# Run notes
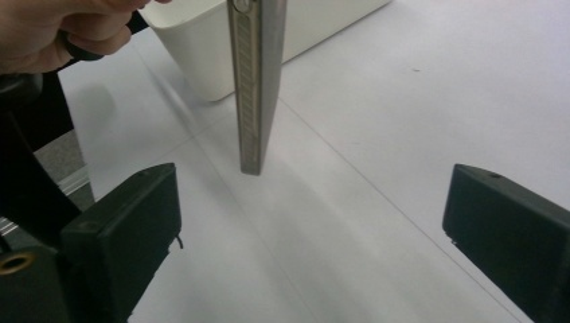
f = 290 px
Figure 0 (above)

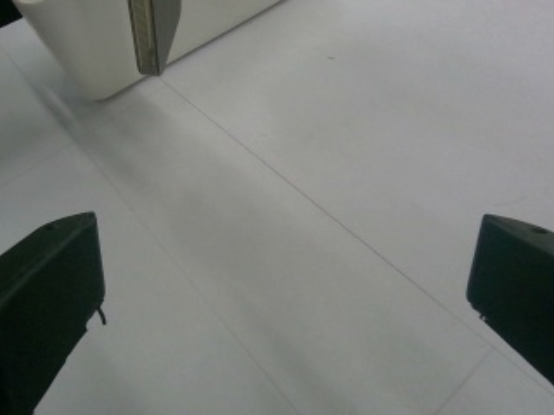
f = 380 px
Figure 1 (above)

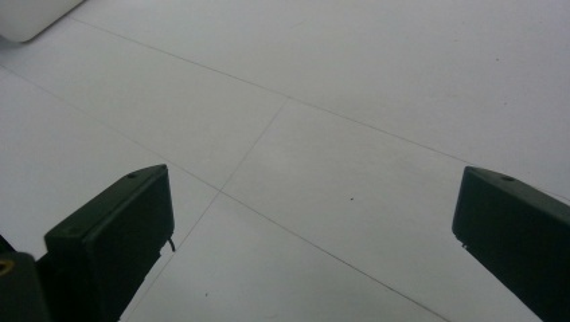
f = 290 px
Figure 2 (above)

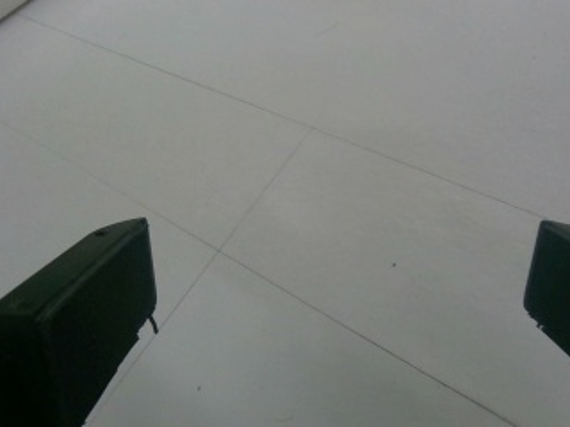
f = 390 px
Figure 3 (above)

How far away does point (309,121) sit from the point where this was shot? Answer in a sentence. In this image, the depth of point (309,121) is roughly 23.6 cm.
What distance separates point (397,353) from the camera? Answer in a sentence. Measured from the camera, point (397,353) is 16.4 cm away.
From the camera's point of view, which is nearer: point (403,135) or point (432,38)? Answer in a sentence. Looking at point (403,135) and point (432,38), what sits nearer the lens is point (403,135).
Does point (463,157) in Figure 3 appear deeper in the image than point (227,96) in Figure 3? no
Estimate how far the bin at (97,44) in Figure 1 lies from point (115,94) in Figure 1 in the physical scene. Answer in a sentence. Between point (115,94) in Figure 1 and the bin at (97,44) in Figure 1, the distance is 5.3 cm.
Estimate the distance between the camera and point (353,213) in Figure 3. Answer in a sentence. The depth at point (353,213) in Figure 3 is 20.0 cm.
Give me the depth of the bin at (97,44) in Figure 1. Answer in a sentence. The camera is separated from the bin at (97,44) in Figure 1 by 28.1 cm.
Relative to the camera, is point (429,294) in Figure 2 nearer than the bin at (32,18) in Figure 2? yes
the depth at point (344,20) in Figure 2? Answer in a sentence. Seen from the camera, point (344,20) in Figure 2 lies at a depth of 26.9 cm.
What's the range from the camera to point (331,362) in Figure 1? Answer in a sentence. By my estimate, point (331,362) in Figure 1 is 19.3 cm from the camera.
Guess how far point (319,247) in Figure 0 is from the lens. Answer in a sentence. Relative to the camera, point (319,247) in Figure 0 sits at a depth of 20.7 cm.
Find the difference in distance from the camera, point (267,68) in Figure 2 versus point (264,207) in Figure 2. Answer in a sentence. Measured from the camera, point (267,68) in Figure 2 sits behind point (264,207) in Figure 2 by 6.1 cm.
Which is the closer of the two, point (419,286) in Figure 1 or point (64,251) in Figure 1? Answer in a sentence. Of point (419,286) in Figure 1 and point (64,251) in Figure 1, the camera is closer to point (64,251) in Figure 1.
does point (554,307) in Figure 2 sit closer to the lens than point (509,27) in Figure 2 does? yes
